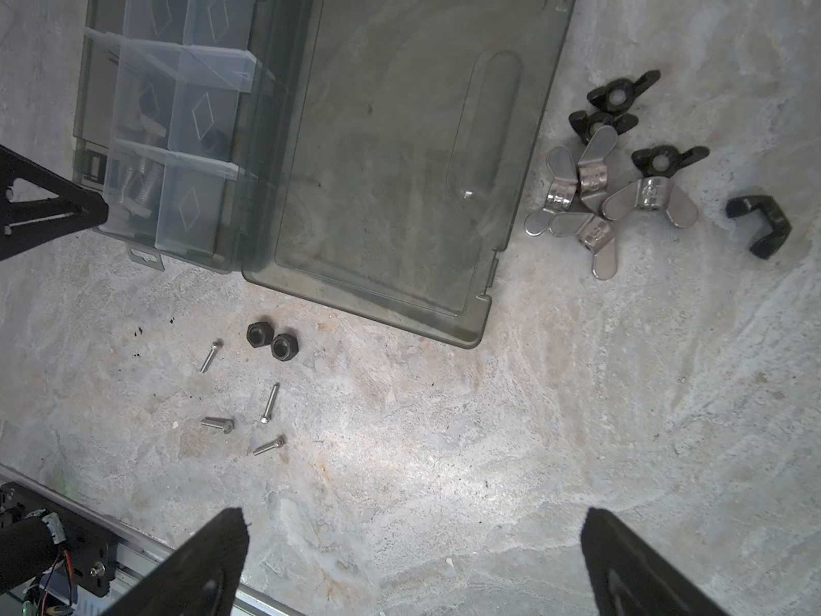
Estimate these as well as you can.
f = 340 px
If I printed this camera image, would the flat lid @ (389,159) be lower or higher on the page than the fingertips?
The flat lid @ (389,159) is higher in the camera image.

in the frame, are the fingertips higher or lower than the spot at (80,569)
The fingertips are higher in the frame.

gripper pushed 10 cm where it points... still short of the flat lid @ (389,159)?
Yep

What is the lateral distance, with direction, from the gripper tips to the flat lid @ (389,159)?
From here, 0.6 in left.

